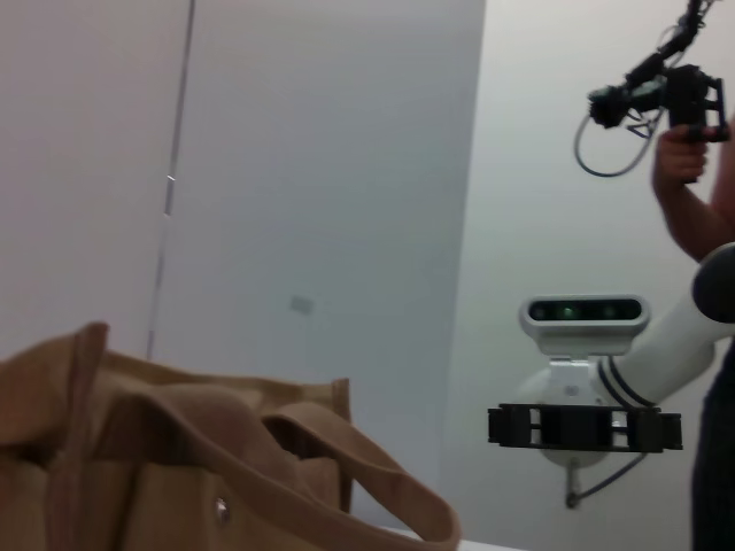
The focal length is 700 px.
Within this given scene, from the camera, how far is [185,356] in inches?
35.82

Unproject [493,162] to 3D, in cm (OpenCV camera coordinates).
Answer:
(35.4, -30.9, 185.9)

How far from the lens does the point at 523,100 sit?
73.34 inches

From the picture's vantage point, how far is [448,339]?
2.836 ft

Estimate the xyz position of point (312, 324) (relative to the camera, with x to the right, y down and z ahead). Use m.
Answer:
(-0.060, 0.058, 0.890)

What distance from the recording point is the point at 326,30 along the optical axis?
93.3cm

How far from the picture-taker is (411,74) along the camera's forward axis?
907 mm

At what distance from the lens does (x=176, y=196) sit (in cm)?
93.6

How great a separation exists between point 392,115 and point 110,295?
414mm

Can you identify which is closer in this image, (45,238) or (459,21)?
(45,238)

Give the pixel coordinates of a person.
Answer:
(687, 216)

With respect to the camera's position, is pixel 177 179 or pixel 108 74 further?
pixel 177 179

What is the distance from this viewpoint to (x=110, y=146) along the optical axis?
0.808m

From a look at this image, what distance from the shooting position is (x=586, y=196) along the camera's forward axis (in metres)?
1.832

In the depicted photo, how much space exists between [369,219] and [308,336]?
169mm

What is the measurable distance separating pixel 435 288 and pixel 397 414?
0.536ft

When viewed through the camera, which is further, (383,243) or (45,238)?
(383,243)

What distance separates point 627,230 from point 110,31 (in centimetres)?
141.7
